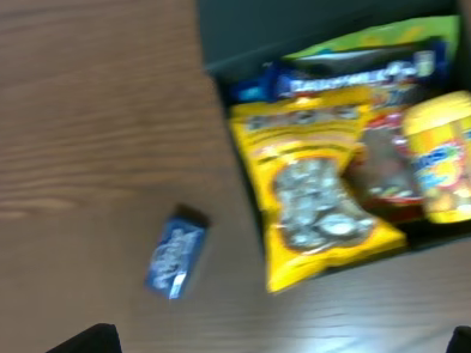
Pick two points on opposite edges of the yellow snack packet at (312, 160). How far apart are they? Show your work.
Real span ≈ 13.8 cm
Edges: (299, 99), (336, 266)
Apparent span = √((336 − 299)² + (266 − 99)²) = 171 px
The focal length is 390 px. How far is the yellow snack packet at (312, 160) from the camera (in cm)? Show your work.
Depth = focal length × real span ÷ apparent span = 390 × 13.8 ÷ 171 = 31.5 cm
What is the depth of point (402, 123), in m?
0.311
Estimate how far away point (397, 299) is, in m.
0.370
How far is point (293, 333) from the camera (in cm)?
38.7
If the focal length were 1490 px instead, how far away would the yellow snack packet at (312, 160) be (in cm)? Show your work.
Depth = focal length × real span ÷ apparent span = 1490 × 13.8 ÷ 171 = 120.2 cm
